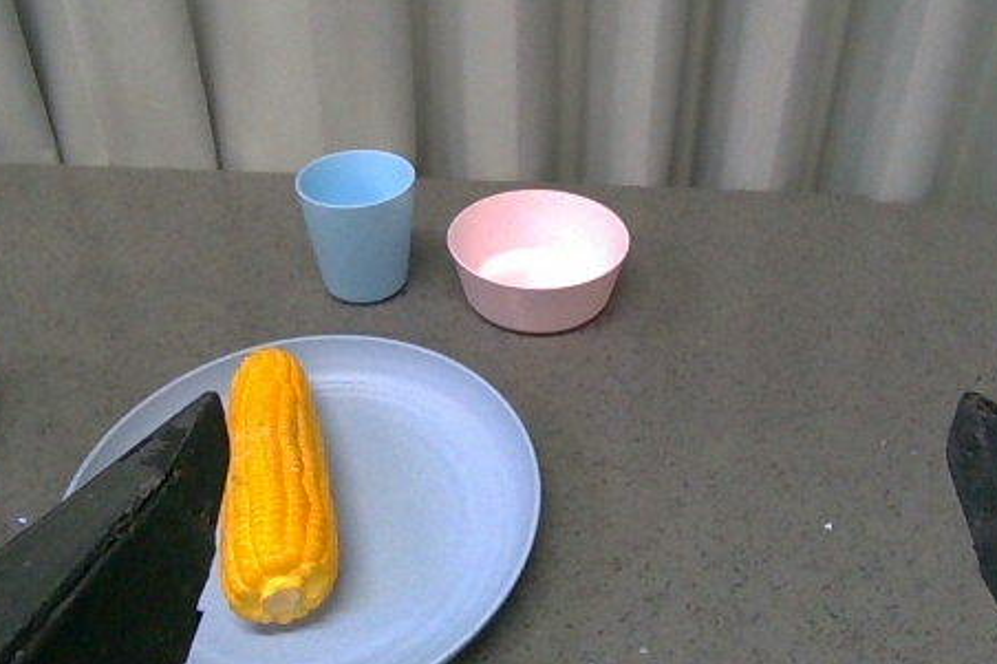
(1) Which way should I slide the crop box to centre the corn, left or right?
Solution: Left.
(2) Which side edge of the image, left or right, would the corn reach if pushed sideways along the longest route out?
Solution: Right.
